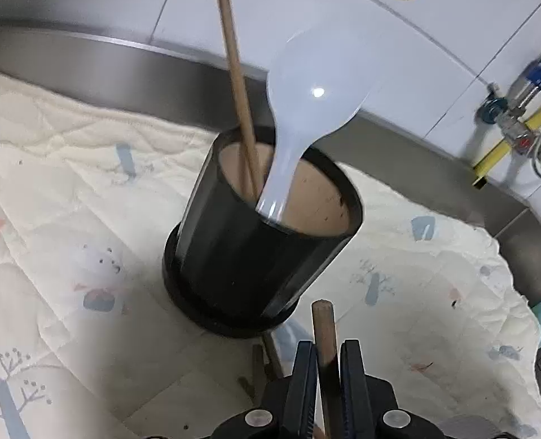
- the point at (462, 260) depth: 45 cm.
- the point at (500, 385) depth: 31 cm.
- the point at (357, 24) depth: 28 cm.
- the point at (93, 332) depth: 20 cm.
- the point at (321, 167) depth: 25 cm.
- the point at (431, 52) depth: 31 cm.
